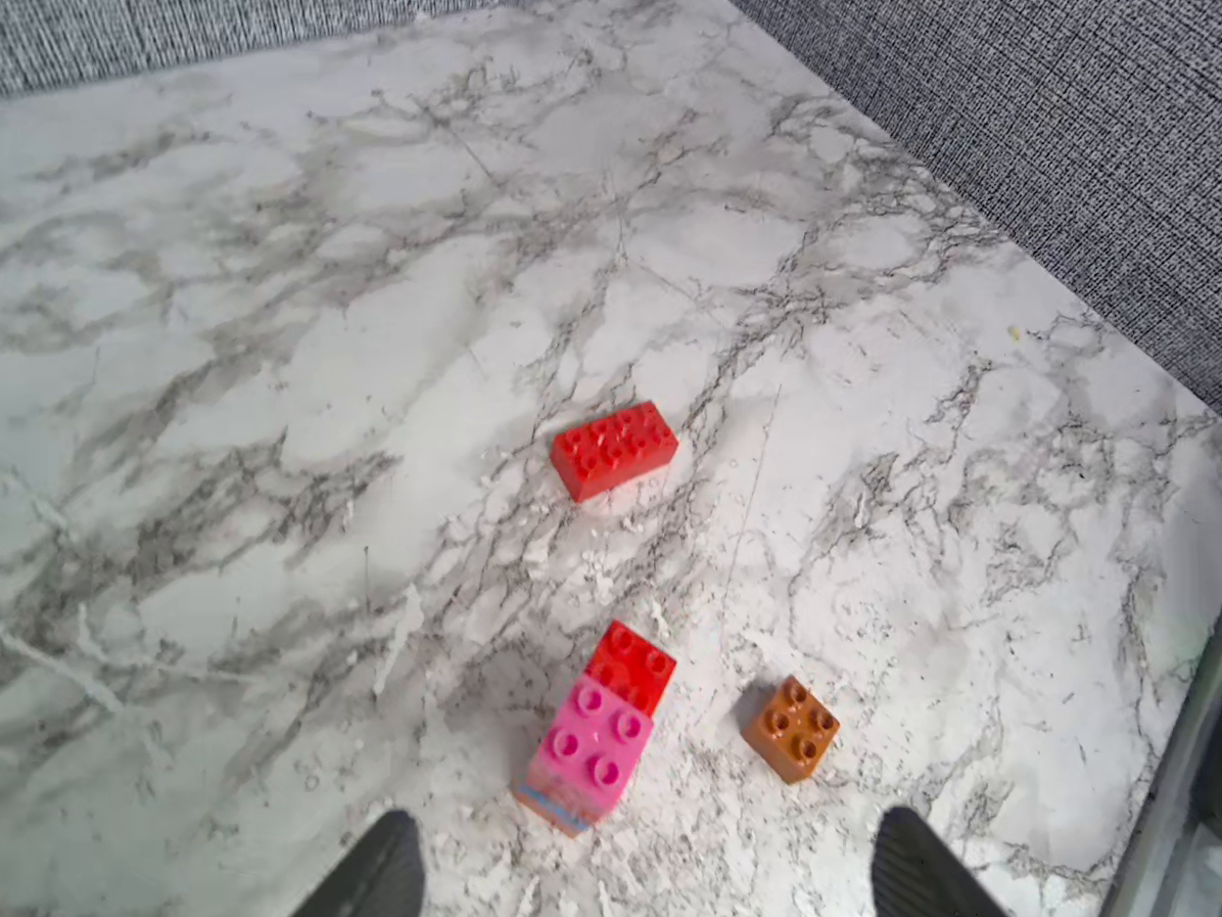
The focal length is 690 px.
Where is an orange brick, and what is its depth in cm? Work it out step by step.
Pixel: (795, 727)
Edges: (765, 761), (822, 704)
Apparent size = √((822 - 765)² + (761 - 704)²) = 81 px
Physical size ≈ 3.5 cm
Depth = focal length × physical size / apparent size = 690 × 3.5 / 81 = 29.8 cm
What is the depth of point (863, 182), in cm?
58.6
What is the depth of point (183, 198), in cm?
37.9
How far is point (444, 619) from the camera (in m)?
0.307
